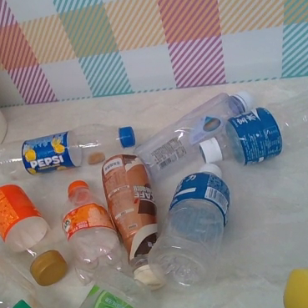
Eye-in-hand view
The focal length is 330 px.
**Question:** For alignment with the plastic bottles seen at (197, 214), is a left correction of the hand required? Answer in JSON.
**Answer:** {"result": false}

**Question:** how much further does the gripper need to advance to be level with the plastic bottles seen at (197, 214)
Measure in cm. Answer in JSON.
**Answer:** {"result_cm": 20.0}

